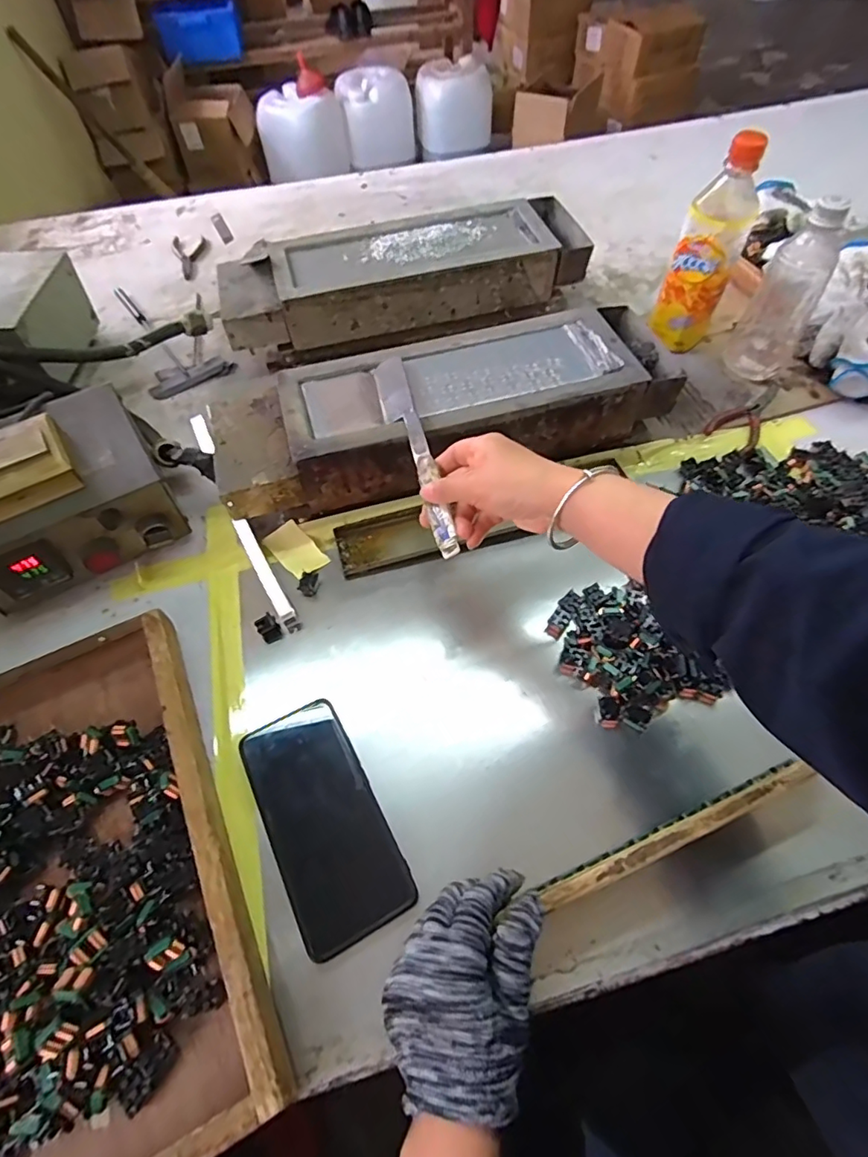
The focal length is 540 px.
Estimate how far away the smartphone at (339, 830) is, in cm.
38.2
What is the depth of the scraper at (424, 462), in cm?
46.6
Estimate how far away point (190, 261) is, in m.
0.82
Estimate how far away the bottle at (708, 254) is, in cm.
59.9
